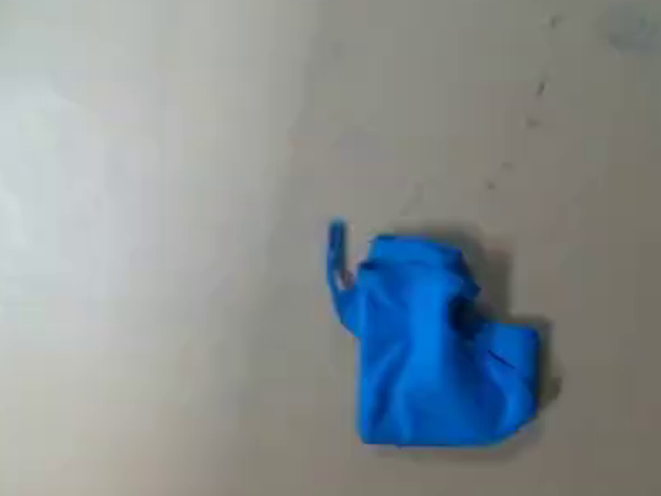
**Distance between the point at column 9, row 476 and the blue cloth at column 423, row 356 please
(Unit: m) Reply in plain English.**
In the real scene, the point at column 9, row 476 and the blue cloth at column 423, row 356 are separated by 0.341 m, point to point.

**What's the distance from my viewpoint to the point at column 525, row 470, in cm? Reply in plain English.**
The point at column 525, row 470 lies at roughly 43.2 cm from the camera.

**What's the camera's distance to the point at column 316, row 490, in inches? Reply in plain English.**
The point at column 316, row 490 appears at a camera distance of 18.0 in.

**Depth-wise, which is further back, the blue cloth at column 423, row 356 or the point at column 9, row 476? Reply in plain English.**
Depth comparison of the blue cloth at column 423, row 356 and the point at column 9, row 476: the farther is the point at column 9, row 476.

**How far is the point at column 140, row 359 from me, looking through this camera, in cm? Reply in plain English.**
The point at column 140, row 359 appears at a camera distance of 44.8 cm.

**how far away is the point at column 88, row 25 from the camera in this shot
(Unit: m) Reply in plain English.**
The point at column 88, row 25 has a depth from the camera of 0.399 m.

